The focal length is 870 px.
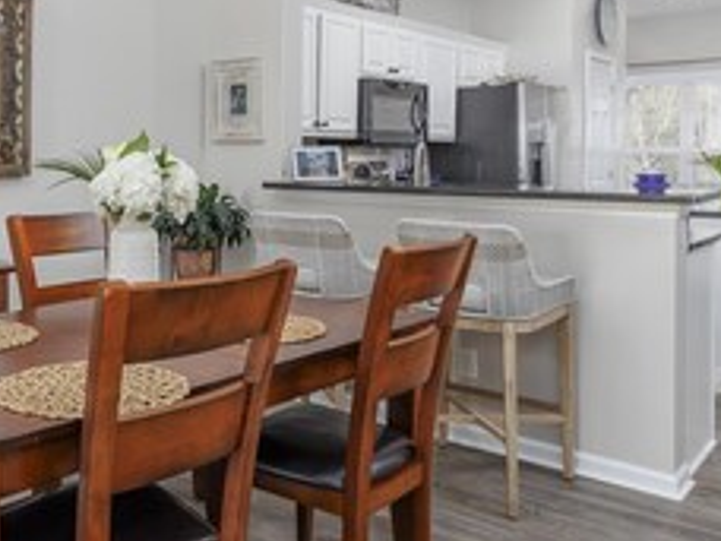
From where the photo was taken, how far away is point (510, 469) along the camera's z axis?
3.07 m

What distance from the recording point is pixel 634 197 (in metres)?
3.37

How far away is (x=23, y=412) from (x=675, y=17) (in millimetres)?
8713

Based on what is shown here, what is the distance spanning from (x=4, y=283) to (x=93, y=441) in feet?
6.77

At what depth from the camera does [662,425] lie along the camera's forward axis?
3.42 metres

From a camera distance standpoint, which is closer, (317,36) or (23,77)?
(23,77)

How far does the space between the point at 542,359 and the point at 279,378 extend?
2.00m

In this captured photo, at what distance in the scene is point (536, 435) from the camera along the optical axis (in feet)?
12.2

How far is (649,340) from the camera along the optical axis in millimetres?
3424

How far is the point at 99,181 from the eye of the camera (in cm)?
194

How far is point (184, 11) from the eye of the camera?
407cm

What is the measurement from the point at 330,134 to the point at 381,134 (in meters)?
0.29

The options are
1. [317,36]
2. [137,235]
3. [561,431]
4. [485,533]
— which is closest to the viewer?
[137,235]

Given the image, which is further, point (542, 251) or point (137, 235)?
point (542, 251)

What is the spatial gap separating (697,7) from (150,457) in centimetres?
841

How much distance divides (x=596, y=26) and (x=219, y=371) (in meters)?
6.20

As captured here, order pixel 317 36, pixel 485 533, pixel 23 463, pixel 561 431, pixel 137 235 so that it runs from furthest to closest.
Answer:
pixel 317 36 > pixel 561 431 > pixel 485 533 > pixel 137 235 > pixel 23 463

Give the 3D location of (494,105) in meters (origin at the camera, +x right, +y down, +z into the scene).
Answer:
(0.75, -1.01, 5.55)

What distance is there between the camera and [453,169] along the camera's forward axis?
19.3 feet

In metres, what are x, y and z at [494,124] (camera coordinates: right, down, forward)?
(0.75, -0.90, 5.57)

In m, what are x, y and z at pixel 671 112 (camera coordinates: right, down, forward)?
(2.77, -1.53, 9.06)

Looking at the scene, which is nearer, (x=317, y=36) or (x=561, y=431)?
(x=561, y=431)

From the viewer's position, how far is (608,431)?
11.6ft
